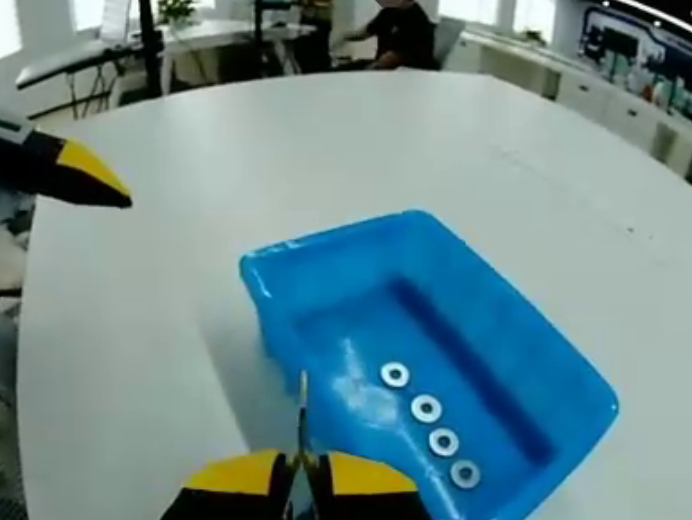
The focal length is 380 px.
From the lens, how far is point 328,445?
0.153 metres

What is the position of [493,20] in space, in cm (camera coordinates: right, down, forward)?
(221.1, -337.6, 436.6)

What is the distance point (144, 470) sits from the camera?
14.2 centimetres

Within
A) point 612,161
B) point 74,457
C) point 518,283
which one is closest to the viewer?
point 74,457

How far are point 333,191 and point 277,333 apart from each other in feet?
0.693

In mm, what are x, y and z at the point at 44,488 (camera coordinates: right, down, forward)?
(-144, 114, 117)

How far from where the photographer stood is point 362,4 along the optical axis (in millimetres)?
3343

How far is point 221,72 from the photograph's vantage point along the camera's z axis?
7.940 ft

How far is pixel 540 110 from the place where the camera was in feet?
2.516

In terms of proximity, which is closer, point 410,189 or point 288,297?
point 288,297

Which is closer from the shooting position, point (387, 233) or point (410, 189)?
point (387, 233)

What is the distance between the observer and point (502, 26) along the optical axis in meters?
4.469

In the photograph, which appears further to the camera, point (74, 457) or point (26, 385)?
point (26, 385)

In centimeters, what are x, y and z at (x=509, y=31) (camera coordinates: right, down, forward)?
(254.4, -336.4, 456.0)

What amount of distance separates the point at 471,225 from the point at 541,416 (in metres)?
0.199

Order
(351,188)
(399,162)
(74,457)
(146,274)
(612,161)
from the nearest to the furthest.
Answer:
1. (74,457)
2. (146,274)
3. (351,188)
4. (399,162)
5. (612,161)

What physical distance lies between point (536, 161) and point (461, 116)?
0.175 meters

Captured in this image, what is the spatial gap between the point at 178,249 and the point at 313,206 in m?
0.123

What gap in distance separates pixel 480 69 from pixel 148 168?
296.4cm

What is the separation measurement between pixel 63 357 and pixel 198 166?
25.8 centimetres

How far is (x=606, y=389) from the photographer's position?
0.138m

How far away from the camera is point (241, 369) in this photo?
0.197 metres

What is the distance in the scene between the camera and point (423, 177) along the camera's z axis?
15.71 inches
